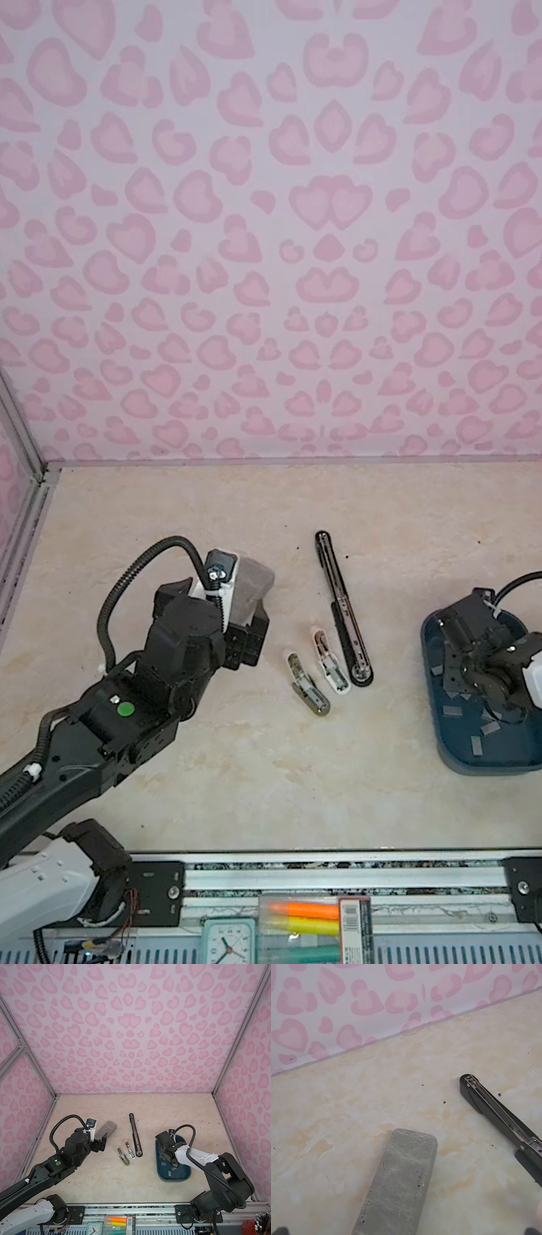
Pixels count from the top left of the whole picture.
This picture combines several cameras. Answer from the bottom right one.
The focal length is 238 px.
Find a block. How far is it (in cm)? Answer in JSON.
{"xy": [396, 1198], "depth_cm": 28.3}
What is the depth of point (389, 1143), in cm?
33.1
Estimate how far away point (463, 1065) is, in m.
0.450
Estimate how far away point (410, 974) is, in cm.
49.9
